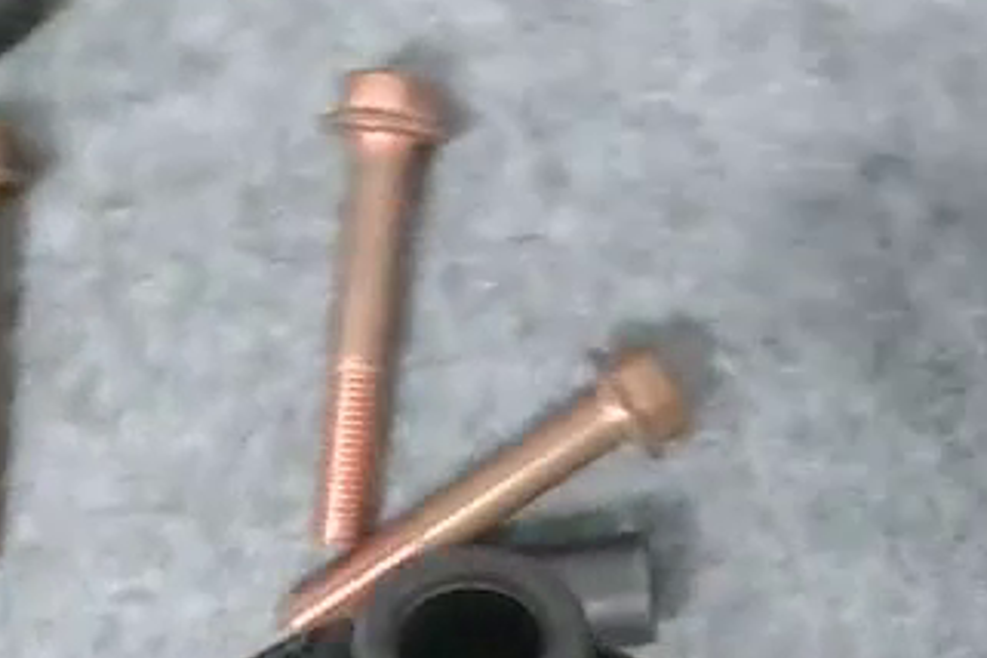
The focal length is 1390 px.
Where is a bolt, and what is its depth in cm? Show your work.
Pixel: (388, 115)
Edge pixels: (370, 525), (387, 73)
Size in the image = √((387 - 370)² + (525 - 73)²) = 452 px
Actual size ≈ 7.2 cm
Depth = focal length × actual size / size in the image = 1390 × 7.2 / 452 = 22.1 cm
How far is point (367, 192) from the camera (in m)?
0.219
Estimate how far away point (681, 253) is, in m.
0.223
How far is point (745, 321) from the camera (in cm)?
22.1
